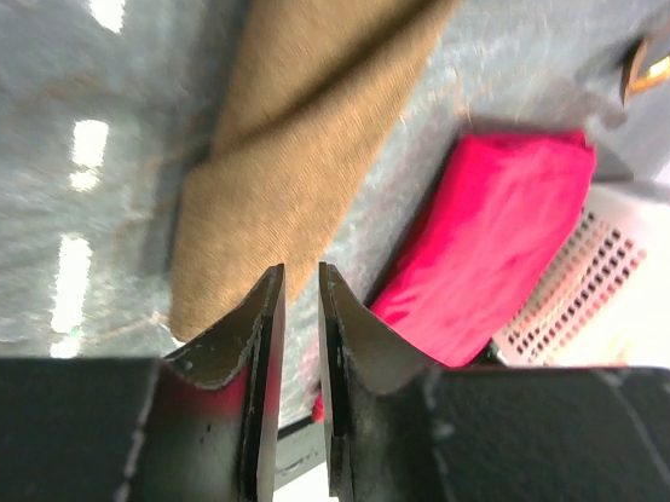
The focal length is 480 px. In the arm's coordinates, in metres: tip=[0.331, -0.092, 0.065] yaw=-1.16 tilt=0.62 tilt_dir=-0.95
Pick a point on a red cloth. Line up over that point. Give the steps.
Red cloth: at (509, 198)
Where the gripper would land: (250, 217)
Offset right in the picture ≈ 0.189 m
Offset up in the picture ≈ -0.092 m (measured in the arm's xy plane; from this camera angle, the point appears above the landing spot)
Picture right, in the arm's axes = (cos(yaw), sin(yaw)) = (cos(-1.16), sin(-1.16)) = (0.399, -0.917)
Picture up, in the arm's axes = (-sin(yaw), cos(yaw)) = (0.917, 0.399)
Move = offset right × picture right + offset up × picture up = 0.189 × (0.399, -0.917) + (-0.092) × (0.917, 0.399) = (-0.009, -0.210) m
New position = tip + move = (0.331, -0.092) + (-0.009, -0.210) = (0.322, -0.302) m
Distance to move = √((-0.009)² + (-0.210)²) = 0.210 m
Already lined up (within 0.02 m)? 0.210 ≥ 0.02, so no
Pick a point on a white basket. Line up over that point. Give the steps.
White basket: at (606, 305)
Where the gripper would land: (250, 217)
Offset right in the picture ≈ 0.318 m
Offset up in the picture ≈ -0.246 m
Picture right, in the arm's axes = (cos(yaw), sin(yaw)) = (cos(-1.16), sin(-1.16)) = (0.399, -0.917)
Picture up, in the arm's axes = (-sin(yaw), cos(yaw)) = (0.917, 0.399)
Move = offset right × picture right + offset up × picture up = 0.318 × (0.399, -0.917) + (-0.246) × (0.917, 0.399) = (-0.099, -0.390) m
New position = tip + move = (0.331, -0.092) + (-0.099, -0.390) = (0.232, -0.482) m
Distance to move = √((-0.099)² + (-0.390)²) = 0.402 m
Already lined up (within 0.02 m)? 0.402 ≥ 0.02, so no
